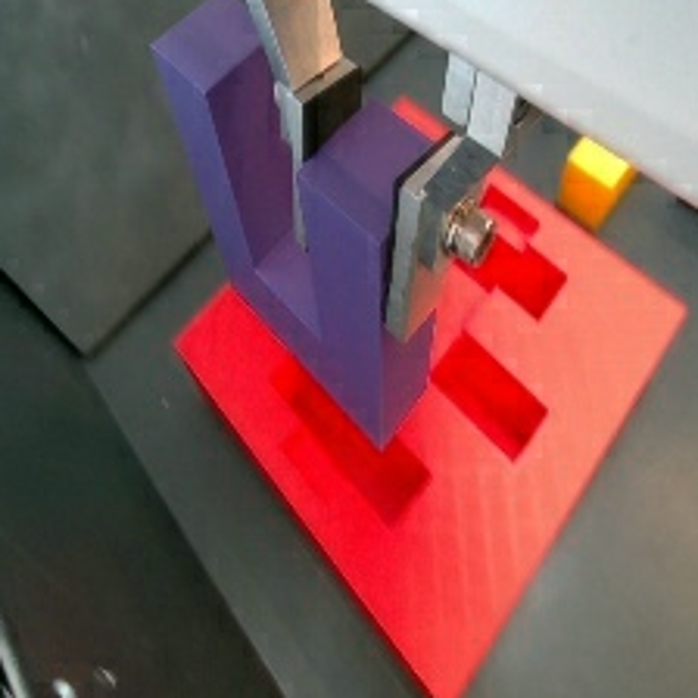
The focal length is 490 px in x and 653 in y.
Quick one: the point at (378, 126) or the point at (543, 260), which is farther out from the camera?
Answer: point at (543, 260)
Estimate depth: the point at (272, 350). [centimeters] A rough figure will do. Number only.
Answer: 31
What's the camera's distance to the point at (671, 328), in centimeters? A rough figure will do. Number only.
Answer: 30
The point at (543, 260) and the point at (671, 328): distance, in centimeters? A rough figure will do. Number only.
Answer: 8
For this image, determine the depth of the point at (328, 521). [centimeters] A rough figure will do. Number only.
Answer: 27
How far is the point at (528, 359) from me, looking through this camera, in centimeters? A rough figure will do. Number only.
Answer: 30
What's the 3D distance the point at (528, 359) to the point at (328, 521), in centimeters? A rough figure will do. Number only.
Answer: 14
